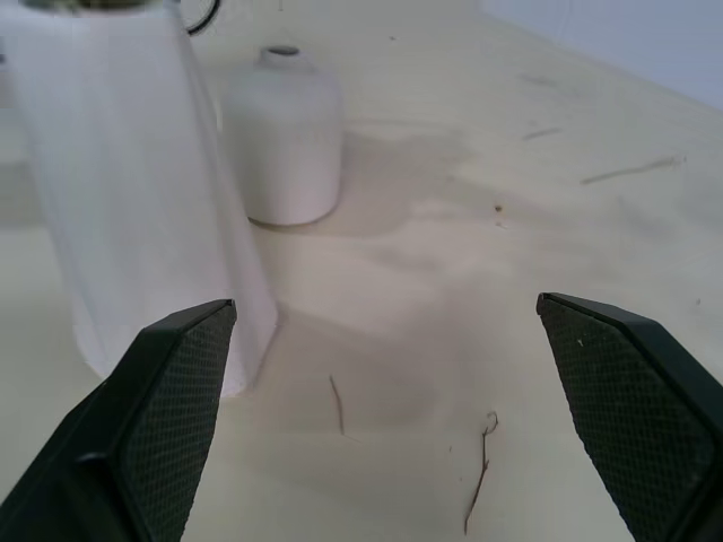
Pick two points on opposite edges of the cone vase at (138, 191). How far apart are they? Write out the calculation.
Actual span ≈ 5.5 cm
Endpoints: (46, 216), (229, 168)
Apparent span = √((229 − 46)² + (216 − 168)²) = 189 px
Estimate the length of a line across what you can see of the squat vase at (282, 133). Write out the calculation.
Actual span ≈ 10.0 cm
Endpoints: (282, 45), (282, 225)
Apparent span = 225 − 45 = 180 px
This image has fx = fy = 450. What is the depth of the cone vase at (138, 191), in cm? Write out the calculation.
Depth = focal length × actual span ÷ apparent span = 450 × 5.5 ÷ 189 = 13.1 cm
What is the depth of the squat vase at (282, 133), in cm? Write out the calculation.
Depth = focal length × actual span ÷ apparent span = 450 × 10.0 ÷ 180 = 25.0 cm
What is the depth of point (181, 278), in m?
0.14
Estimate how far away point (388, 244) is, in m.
0.28
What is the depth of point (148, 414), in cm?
6.2
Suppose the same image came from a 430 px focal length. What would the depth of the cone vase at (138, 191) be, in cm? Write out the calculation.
Depth = focal length × actual span ÷ apparent span = 430 × 5.5 ÷ 189 = 12.5 cm
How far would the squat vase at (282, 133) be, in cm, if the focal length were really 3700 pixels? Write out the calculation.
Depth = focal length × actual span ÷ apparent span = 3700 × 10.0 ÷ 180 = 205.6 cm
